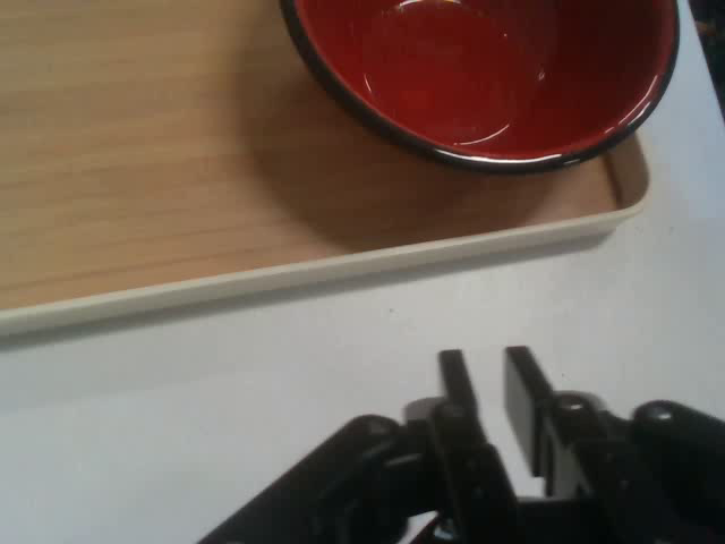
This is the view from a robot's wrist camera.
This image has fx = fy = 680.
What depth would a depth sensor at the camera report for the red bowl @ 487,68 in millimeters? A rough figure will do. Use a full sentence.
Looking through the camera, the red bowl @ 487,68 is about 315 mm away.
The surface at 119,444 — depth in millimeters? A rough figure will do. Use a full sentence.
Along the camera's viewing axis, the surface at 119,444 is 245 mm out.
Could you tell me how far apart the red bowl @ 487,68 and the surface at 647,197 really are in millimeters? A rough figure will do. Use a full sentence.
In the real scene, the red bowl @ 487,68 and the surface at 647,197 are separated by 91 mm, point to point.
